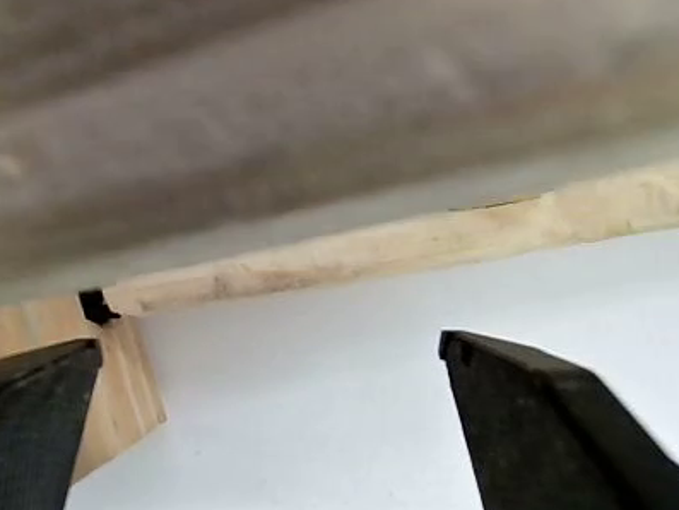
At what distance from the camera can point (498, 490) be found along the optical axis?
0.079 meters

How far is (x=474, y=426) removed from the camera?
90mm

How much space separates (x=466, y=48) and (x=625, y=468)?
1.84 inches

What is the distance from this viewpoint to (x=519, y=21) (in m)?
0.051

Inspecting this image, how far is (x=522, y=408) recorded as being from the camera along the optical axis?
74mm

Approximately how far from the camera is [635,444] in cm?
6.2

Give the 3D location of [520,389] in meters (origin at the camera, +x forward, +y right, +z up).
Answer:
(0.075, 0.025, -0.019)

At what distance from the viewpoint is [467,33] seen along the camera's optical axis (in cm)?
5.2

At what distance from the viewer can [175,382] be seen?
0.161 meters

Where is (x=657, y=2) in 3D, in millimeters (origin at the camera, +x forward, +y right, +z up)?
(51, 28, 22)

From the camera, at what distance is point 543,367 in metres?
0.075

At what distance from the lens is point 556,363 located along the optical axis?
0.076m

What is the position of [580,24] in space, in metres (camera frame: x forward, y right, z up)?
(0.051, 0.021, 0.021)
